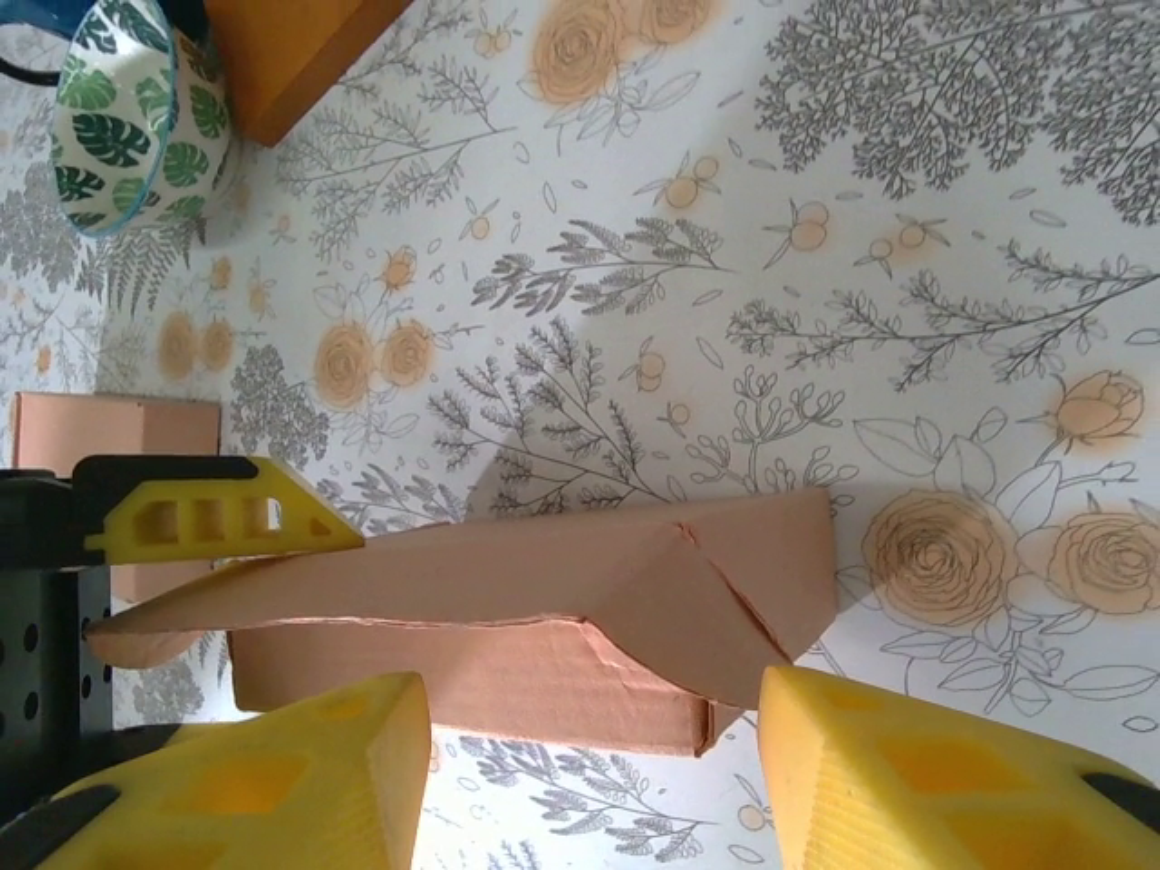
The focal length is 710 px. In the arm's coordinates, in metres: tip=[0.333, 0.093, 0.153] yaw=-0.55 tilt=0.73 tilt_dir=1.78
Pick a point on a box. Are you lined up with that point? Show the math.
Box: at (613, 629)
Spot straight below the gripper: (696, 650)
Error right in the image ≈ -0.007 m
Error up in the image ≈ 0.005 m
Image right, in the arm's axes = (cos(yaw), sin(yaw)) = (cos(-0.55), sin(-0.55)) = (0.853, -0.523)
Image up, in the arm's axes = (-sin(yaw), cos(yaw)) = (0.523, 0.853)
Move = error right · image right + error up · image up = -0.007 · (0.853, -0.523) + 0.005 · (0.523, 0.853) = (-0.003, 0.008) m
New position = tip + move = (0.333, 0.093) + (-0.003, 0.008) = (0.330, 0.101) m
Length of the move = √((-0.003)² + 0.008²) = 0.009 m
Lined up (within 0.02 m)? 0.009 < 0.02, so yes
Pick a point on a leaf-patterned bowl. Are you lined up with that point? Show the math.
Leaf-patterned bowl: at (142, 135)
Spot straight below the gripper: (696, 650)
Error right in the image ≈ -0.363 m
Error up in the image ≈ 0.230 m
Image right, in the arm's axes = (cos(yaw), sin(yaw)) = (cos(-0.55), sin(-0.55)) = (0.853, -0.523)
Image up, in the arm's axes = (-sin(yaw), cos(yaw)) = (0.523, 0.853)
Move = error right · image right + error up · image up = -0.363 · (0.853, -0.523) + 0.230 · (0.523, 0.853) = (-0.189, 0.386) m
New position = tip + move = (0.333, 0.093) + (-0.189, 0.386) = (0.144, 0.479) m
Length of the move = √((-0.189)² + 0.386²) = 0.430 m
Lined up (within 0.02 m)? 0.430 ≥ 0.02, so no
